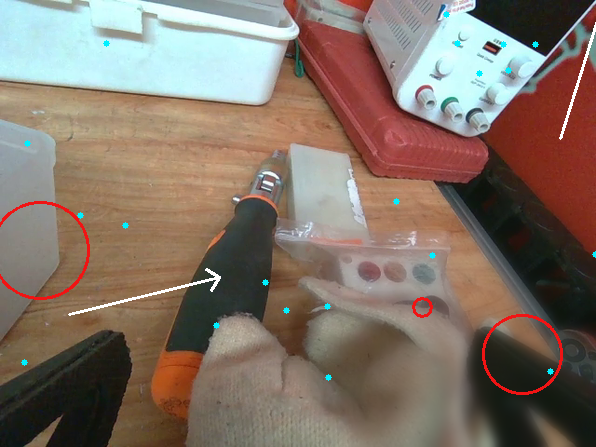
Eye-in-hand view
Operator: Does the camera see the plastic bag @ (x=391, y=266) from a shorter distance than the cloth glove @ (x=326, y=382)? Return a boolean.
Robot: False
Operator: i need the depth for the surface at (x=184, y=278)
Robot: Approx. 191 millimetres
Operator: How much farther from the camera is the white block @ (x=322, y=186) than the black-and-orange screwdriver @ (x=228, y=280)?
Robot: Approx. 90 millimetres
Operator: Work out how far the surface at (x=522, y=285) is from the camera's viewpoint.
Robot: Approx. 285 millimetres
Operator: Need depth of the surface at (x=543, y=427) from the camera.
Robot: Approx. 185 millimetres
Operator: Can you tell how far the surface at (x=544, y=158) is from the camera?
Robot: Approx. 326 millimetres
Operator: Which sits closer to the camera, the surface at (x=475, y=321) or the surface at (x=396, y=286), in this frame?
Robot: The surface at (x=396, y=286)
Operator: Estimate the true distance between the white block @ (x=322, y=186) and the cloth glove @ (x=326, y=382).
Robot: Approx. 156 millimetres
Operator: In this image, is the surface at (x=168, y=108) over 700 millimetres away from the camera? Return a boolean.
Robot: False
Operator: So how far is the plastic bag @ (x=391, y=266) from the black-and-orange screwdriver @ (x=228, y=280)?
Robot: Approx. 82 millimetres
